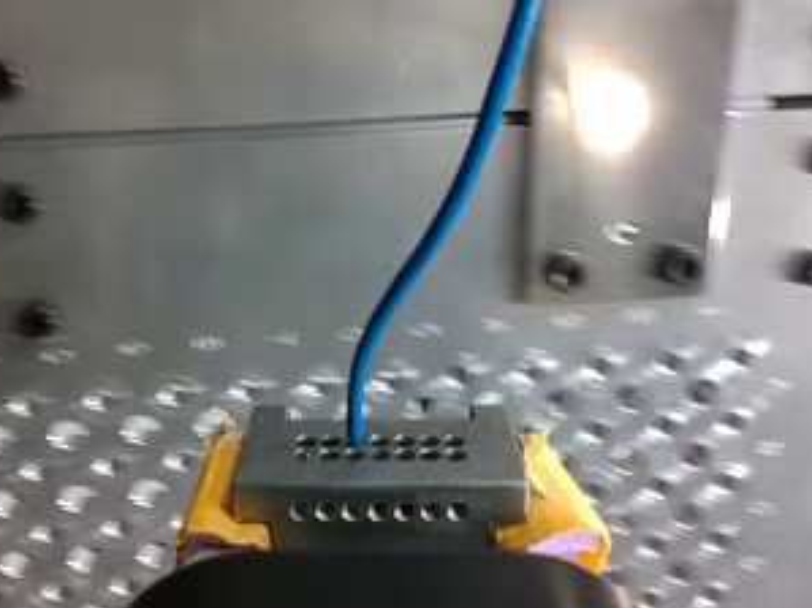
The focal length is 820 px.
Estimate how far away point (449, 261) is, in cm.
22.0
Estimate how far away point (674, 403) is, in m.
0.24
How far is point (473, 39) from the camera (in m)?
0.20
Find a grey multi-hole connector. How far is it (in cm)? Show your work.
Location: (419, 492)
Endpoints: (234, 477), (525, 477)
Span in pixels = 525 - 234 = 291 px
Physical span: about 4.0 cm
Distance from the camera = focal length * physical span / span in pixels = 820 * 4.0 / 291 = 11.3 cm
